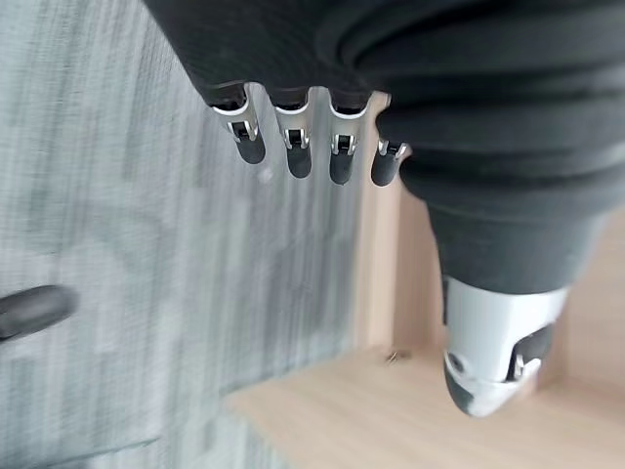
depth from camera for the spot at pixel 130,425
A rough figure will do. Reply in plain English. The depth of the spot at pixel 130,425 is 55 cm.
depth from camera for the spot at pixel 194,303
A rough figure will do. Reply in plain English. The depth of the spot at pixel 194,303 is 62 cm.
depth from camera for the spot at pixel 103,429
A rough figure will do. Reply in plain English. The depth of the spot at pixel 103,429 is 52 cm.
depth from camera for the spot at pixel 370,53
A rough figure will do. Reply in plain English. The depth of the spot at pixel 370,53 is 6 cm.
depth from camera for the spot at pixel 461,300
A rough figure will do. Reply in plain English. The depth of the spot at pixel 461,300 is 7 cm.
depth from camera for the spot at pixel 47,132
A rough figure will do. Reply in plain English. The depth of the spot at pixel 47,132 is 48 cm.
